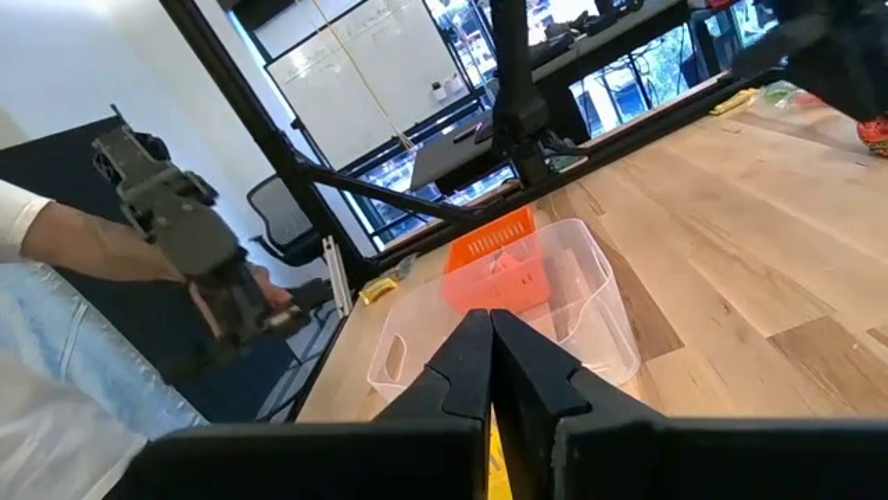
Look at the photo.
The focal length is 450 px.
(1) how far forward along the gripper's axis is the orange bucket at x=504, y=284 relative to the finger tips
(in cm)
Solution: 30.7 centimeters.
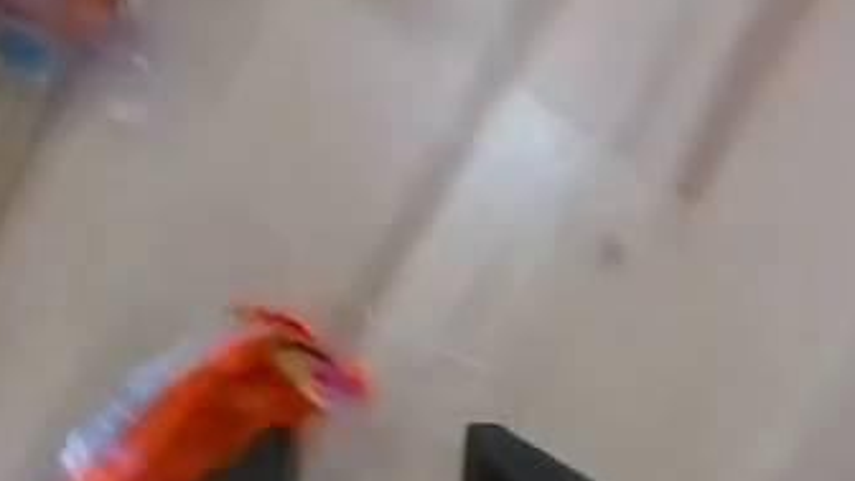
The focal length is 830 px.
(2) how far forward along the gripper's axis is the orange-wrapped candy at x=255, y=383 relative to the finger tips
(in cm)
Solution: 3.5 centimeters.
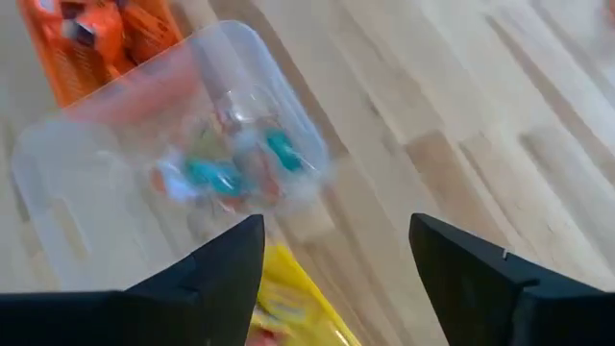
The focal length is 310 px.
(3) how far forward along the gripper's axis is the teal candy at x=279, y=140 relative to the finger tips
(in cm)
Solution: 18.5 centimeters.
